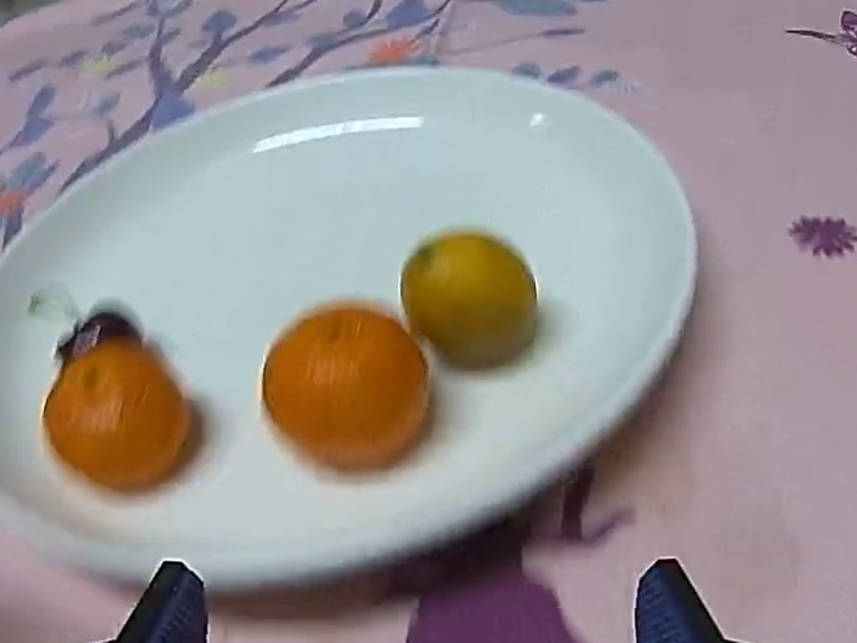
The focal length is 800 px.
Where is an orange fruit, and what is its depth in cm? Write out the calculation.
Position in the image: (342, 380)
Opposite edges: (290, 327), (410, 447)
Size in the image = √((410 − 290)² + (447 − 327)²) = 170 px
Real size ≈ 4.5 cm
Distance from the camera = focal length × real size ÷ size in the image = 800 × 4.5 ÷ 170 = 21.2 cm
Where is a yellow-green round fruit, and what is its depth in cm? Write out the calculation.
Position in the image: (466, 287)
Opposite edges: (401, 299), (536, 299)
Size in the image = 536 − 401 = 135 px
Real size ≈ 3.8 cm
Distance from the camera = focal length × real size ÷ size in the image = 800 × 3.8 ÷ 135 = 22.5 cm
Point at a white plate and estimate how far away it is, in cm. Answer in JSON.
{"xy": [292, 198], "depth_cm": 32.7}
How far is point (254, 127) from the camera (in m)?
0.348
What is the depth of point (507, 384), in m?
0.234
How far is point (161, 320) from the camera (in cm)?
28.4
